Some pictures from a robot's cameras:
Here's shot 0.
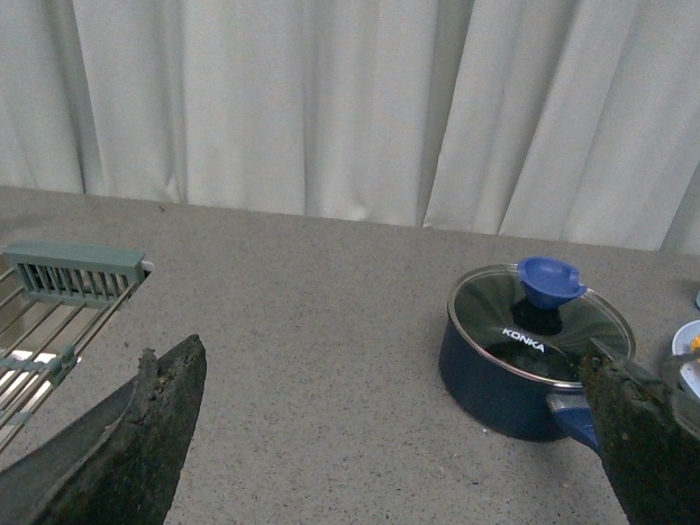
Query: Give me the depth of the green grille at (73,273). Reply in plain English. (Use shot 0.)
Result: The green grille at (73,273) sits 61.8 centimetres from the camera.
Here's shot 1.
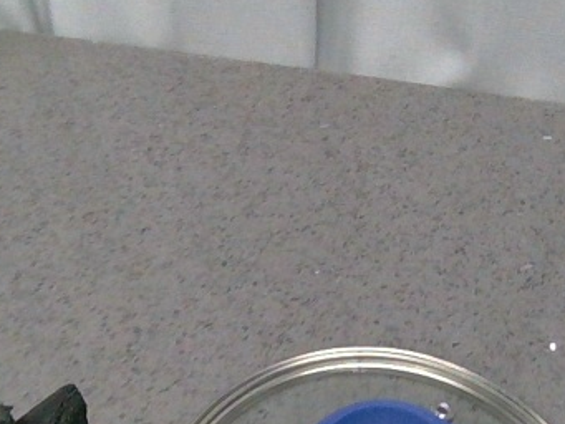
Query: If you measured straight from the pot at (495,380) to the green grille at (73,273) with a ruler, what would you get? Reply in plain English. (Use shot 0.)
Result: The distance separating the pot at (495,380) and the green grille at (73,273) is roughly 56.9 centimetres.
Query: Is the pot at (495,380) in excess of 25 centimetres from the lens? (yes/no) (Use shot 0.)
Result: yes
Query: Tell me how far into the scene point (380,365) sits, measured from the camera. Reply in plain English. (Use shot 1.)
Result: The photo places point (380,365) at a depth of 27.4 centimetres.
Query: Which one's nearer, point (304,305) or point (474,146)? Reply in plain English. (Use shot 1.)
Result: In the depth comparison of point (304,305) and point (474,146), the closer one is point (304,305).
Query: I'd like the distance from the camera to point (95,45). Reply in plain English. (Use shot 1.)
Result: The distance between the camera and point (95,45) comes out to 49.7 centimetres.
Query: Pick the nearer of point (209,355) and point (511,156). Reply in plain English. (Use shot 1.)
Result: Looking at point (209,355) and point (511,156), what sits nearer the lens is point (209,355).
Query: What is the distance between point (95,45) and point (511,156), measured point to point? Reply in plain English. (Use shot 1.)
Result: Measured in 3D, the distance from point (95,45) to point (511,156) is 30.2 centimetres.
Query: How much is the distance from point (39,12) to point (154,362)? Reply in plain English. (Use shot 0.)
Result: The vector from point (39,12) to point (154,362) has a length of 76.6 centimetres.
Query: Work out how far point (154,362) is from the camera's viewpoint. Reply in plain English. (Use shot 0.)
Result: By my estimate, point (154,362) is 8.4 centimetres from the camera.
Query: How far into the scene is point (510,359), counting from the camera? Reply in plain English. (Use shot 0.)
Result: The distance between the lens and point (510,359) is 36.7 centimetres.
